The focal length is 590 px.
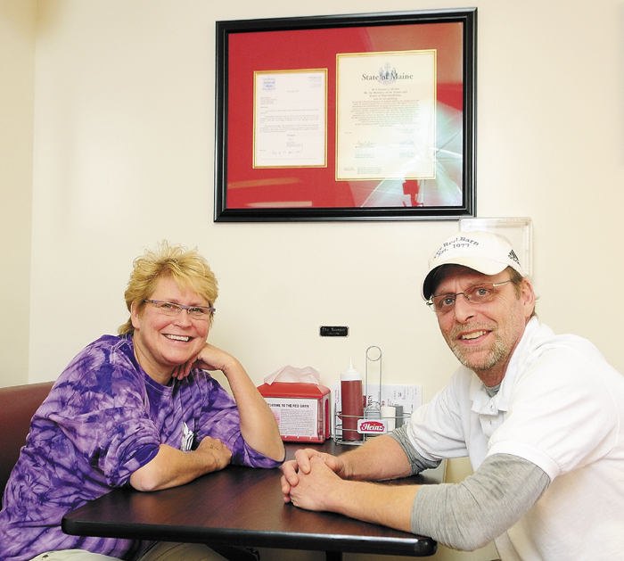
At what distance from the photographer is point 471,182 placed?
2064 mm

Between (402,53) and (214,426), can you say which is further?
(402,53)

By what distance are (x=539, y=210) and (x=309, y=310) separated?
34.3 inches

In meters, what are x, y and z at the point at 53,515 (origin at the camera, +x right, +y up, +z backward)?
(-0.62, -0.56, -1.41)

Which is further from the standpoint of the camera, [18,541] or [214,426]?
[214,426]

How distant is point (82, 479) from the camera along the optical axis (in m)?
1.43

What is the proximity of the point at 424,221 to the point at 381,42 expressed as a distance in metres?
0.66

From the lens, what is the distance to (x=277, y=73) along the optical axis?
2.19m

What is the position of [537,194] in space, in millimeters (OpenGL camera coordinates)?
(774, 294, -2043)

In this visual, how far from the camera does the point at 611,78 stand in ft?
6.57

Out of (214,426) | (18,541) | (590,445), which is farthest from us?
(214,426)

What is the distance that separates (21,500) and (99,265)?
3.47ft

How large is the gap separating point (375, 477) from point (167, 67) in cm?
169

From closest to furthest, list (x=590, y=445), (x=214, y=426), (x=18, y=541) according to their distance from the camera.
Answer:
(x=590, y=445) < (x=18, y=541) < (x=214, y=426)

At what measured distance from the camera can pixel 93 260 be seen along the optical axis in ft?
7.55

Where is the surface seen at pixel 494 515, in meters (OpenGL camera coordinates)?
(0.31, -0.40, -1.01)

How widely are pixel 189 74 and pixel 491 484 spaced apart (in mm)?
1848

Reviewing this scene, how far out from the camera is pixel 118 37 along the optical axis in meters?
2.30

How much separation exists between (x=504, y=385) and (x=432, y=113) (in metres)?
1.14

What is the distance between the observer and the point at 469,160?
207 centimetres

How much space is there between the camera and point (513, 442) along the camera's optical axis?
3.39ft

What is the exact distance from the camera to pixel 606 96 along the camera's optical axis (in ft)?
6.58

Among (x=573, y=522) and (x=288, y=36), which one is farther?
(x=288, y=36)
